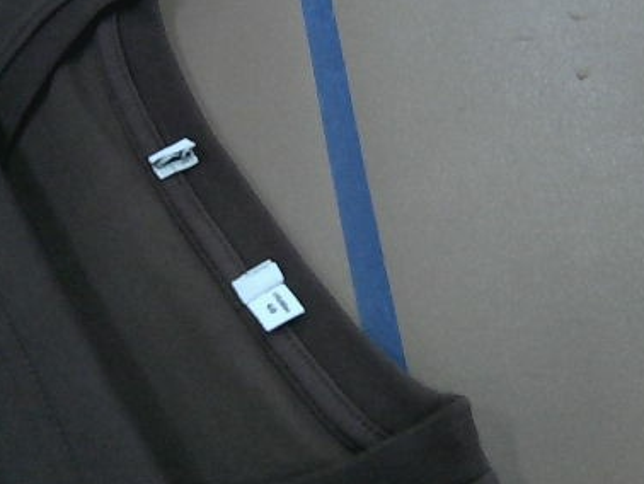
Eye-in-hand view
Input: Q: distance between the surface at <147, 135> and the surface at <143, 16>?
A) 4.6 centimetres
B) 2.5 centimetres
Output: A
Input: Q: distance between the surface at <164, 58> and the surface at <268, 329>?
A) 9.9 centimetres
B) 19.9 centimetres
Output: A
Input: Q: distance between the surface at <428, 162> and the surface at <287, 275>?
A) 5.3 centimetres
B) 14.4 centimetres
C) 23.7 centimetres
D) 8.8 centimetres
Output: A
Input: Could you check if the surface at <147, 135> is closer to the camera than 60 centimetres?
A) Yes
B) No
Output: A
